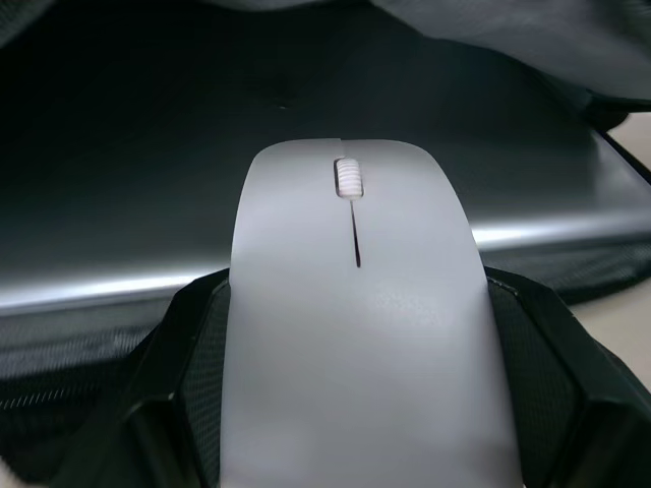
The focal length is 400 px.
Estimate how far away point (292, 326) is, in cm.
7.7
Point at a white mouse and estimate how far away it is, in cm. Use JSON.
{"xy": [364, 380], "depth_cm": 7.3}
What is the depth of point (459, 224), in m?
0.093
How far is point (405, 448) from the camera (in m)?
0.070
